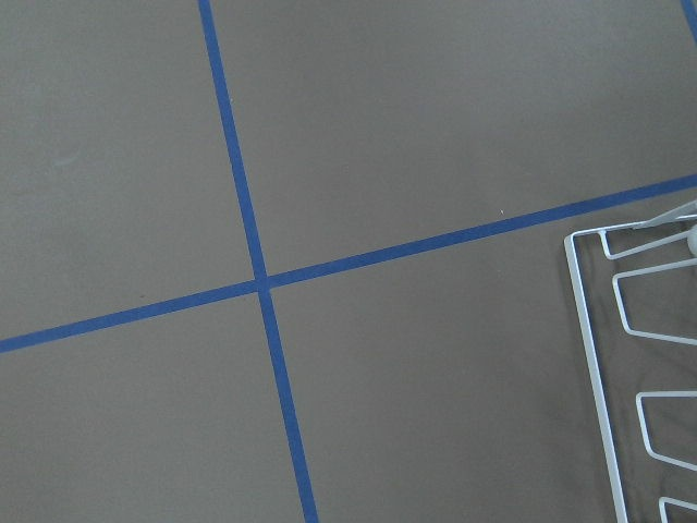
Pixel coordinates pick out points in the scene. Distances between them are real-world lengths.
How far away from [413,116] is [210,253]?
0.205 meters

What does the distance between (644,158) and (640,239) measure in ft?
0.223

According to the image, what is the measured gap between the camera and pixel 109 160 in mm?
436

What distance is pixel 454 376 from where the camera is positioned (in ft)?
1.296

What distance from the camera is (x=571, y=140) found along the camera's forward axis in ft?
1.369

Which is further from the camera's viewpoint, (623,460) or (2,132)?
(2,132)

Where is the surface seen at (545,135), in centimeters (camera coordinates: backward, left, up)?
(-41.9, -16.3, 10.6)

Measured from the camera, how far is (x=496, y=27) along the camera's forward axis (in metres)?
0.435

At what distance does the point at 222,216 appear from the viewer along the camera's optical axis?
423mm

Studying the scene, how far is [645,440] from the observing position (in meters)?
0.379

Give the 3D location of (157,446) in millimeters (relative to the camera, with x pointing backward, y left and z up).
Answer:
(-401, 152, -145)

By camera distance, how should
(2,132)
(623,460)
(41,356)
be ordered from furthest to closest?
(2,132) → (41,356) → (623,460)

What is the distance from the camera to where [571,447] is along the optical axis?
383 millimetres

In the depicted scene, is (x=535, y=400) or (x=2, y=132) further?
(x=2, y=132)

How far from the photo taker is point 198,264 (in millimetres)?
419

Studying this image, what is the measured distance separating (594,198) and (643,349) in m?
0.124

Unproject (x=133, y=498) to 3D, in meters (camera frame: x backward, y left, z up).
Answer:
(-0.396, 0.169, -0.185)

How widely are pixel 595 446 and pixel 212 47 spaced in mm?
455

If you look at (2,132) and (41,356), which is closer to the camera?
(41,356)

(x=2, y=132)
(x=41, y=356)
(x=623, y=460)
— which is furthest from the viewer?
(x=2, y=132)

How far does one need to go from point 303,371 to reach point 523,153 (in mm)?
253

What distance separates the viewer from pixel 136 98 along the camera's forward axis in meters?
0.443

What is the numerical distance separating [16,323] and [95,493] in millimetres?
154
